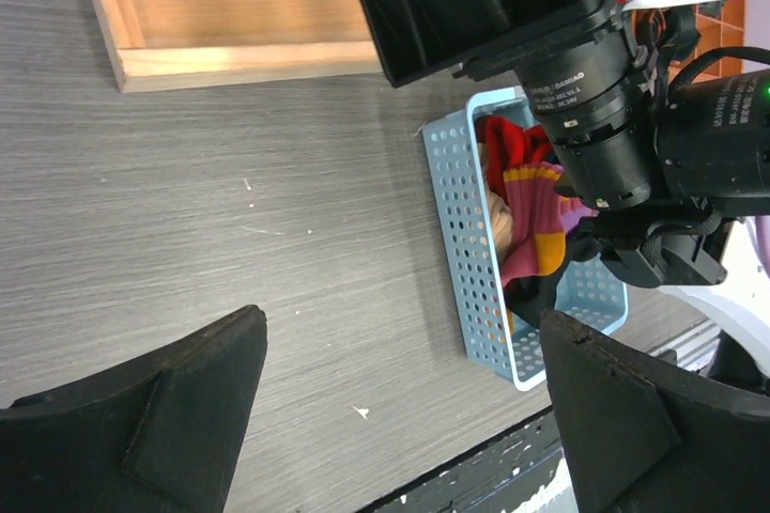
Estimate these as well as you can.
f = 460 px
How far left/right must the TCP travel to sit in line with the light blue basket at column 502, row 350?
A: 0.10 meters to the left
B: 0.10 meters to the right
B
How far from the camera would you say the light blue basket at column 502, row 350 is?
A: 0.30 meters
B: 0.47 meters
B
